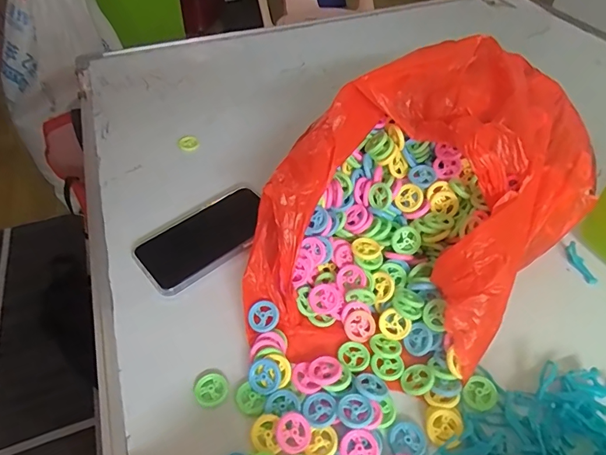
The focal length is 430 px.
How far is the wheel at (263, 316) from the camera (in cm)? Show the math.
Edges: (263, 299), (263, 333)
Real size ≈ 3.1 cm
Apparent size = 333 − 299 = 34 px
Depth = focal length × real size ÷ apparent size = 430 × 3.1 ÷ 34 = 39.2 cm
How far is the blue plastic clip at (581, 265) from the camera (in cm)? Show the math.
Edges: (569, 242), (594, 284)
Real size ≈ 5.2 cm
Apparent size = √((594 − 569)² + (284 − 242)²) = 49 px
Depth = focal length × real size ÷ apparent size = 430 × 5.2 ÷ 49 = 45.6 cm
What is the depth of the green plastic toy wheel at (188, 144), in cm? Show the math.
Edges: (177, 143), (199, 143)
Real size ≈ 3.1 cm
Apparent size = 199 − 177 = 22 px
Depth = focal length × real size ÷ apparent size = 430 × 3.1 ÷ 22 = 60.6 cm
